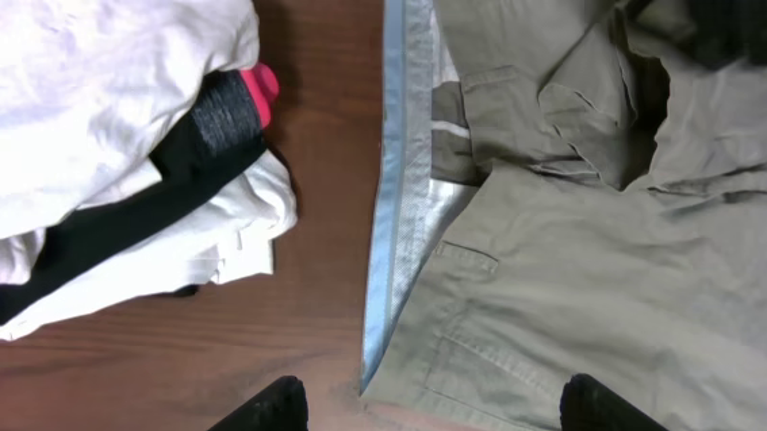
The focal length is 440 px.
Question: Left or right of the claw is the cloth at (654, 270)? Answer in a sentence.
Answer: In the photo, the cloth at (654, 270) is found to the right of the gripper.

Question: Tell me whether the jaws would still fall short of the cloth at (654, 270) once pushed 5.6 in along their axis.
Answer: yes

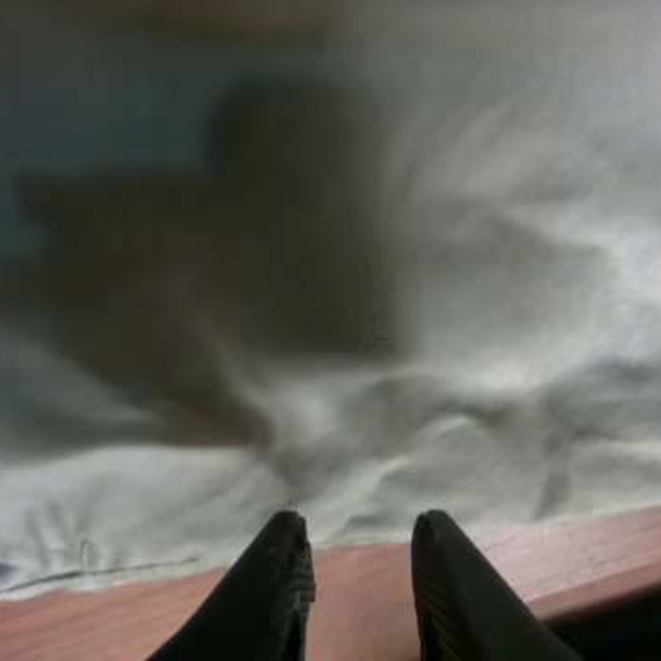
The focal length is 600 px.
Question: Left or right of the claw is the cloth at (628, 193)? Answer in a sentence.
Answer: In the photo, the cloth is found to the right of the gripper.

